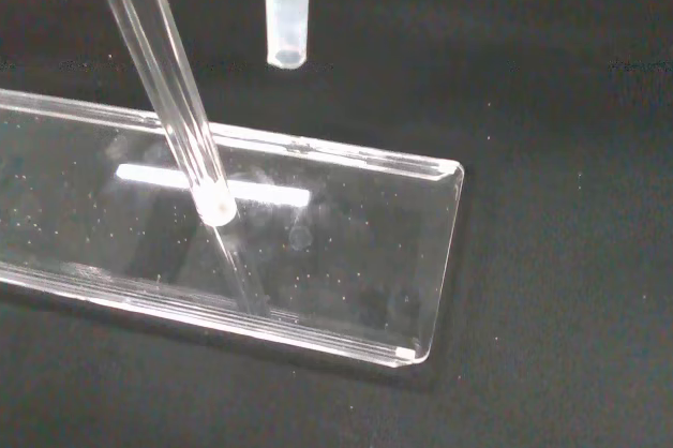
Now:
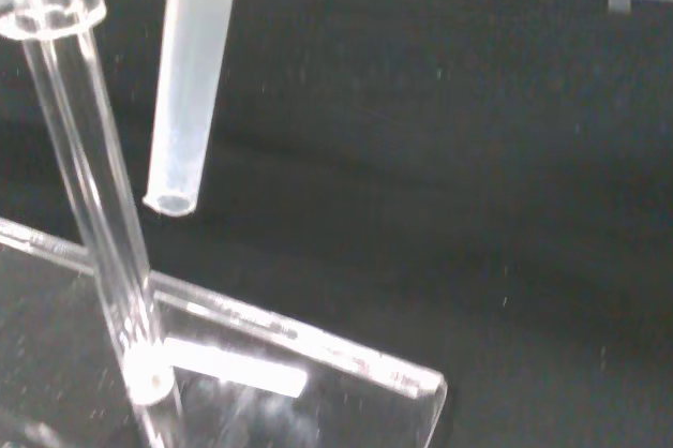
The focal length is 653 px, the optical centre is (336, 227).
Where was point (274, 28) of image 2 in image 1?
out of view
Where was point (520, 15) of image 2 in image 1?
out of view
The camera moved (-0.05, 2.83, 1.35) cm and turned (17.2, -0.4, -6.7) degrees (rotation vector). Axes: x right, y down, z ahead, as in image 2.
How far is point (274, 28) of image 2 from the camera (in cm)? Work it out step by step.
Match in image 1: out of view, so can't triangulate
Depth by eye ≈ 51.0 cm
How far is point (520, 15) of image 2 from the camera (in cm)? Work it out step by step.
Match in image 1: out of view, so can't triangulate
Depth by eye ≈ 52.8 cm
